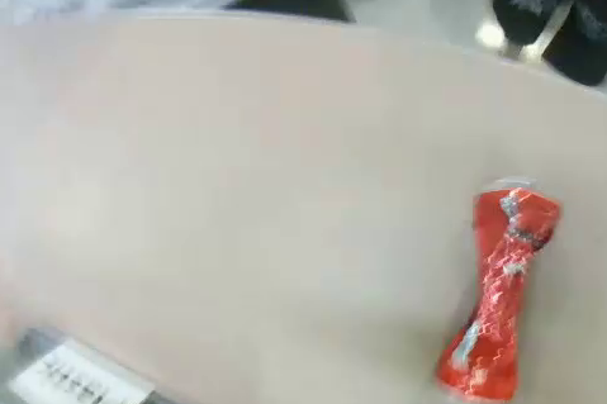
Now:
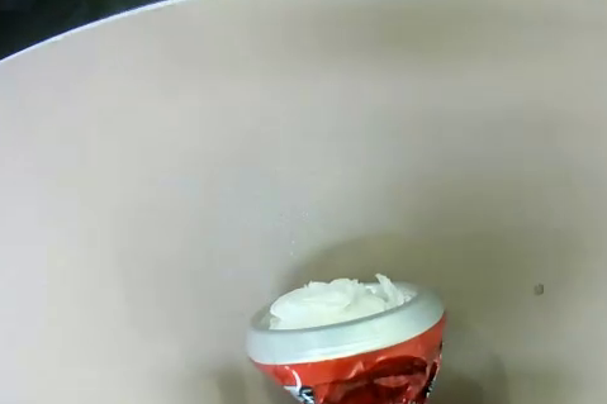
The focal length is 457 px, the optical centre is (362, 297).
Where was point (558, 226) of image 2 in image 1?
out of view
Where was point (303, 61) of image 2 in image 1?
[528, 102]
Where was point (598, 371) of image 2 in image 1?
out of view
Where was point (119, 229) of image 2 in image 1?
[413, 136]
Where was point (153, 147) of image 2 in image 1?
[448, 108]
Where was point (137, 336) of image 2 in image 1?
[393, 191]
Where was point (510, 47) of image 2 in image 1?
out of view
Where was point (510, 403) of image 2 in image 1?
[570, 300]
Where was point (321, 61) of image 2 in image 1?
[535, 105]
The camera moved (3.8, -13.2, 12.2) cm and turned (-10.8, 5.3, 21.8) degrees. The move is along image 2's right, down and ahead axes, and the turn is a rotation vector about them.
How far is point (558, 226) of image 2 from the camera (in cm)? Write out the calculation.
Same point in image 1: out of view, so can't triangulate
Depth by eye ≈ 13.2 cm
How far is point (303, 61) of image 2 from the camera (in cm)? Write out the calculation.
Same point in image 1: (528, 102)
Lens distortion: too large to triangulate
Depth by eye ≈ 11.7 cm
